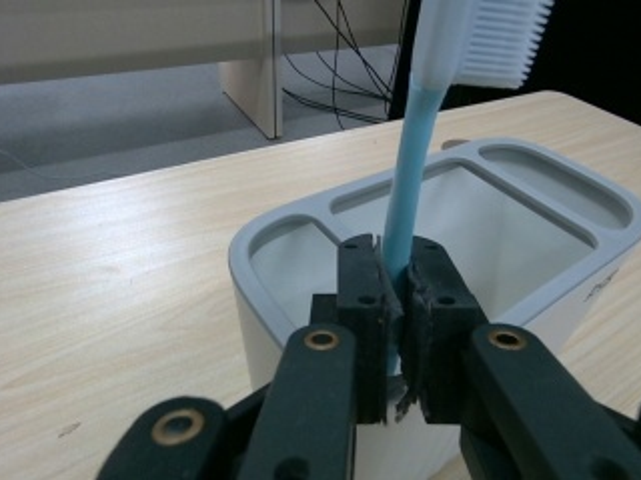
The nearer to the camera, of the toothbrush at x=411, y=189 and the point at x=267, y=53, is the toothbrush at x=411, y=189.
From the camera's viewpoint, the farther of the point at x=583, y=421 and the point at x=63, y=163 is the point at x=63, y=163.
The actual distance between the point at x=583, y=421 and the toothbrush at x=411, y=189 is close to 5.3 cm.
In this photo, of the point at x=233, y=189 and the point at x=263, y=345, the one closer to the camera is the point at x=263, y=345.
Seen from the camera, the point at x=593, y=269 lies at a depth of 12.7 cm.
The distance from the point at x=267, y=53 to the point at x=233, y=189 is 127.0 cm.
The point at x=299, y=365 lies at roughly 6.6 cm from the camera.
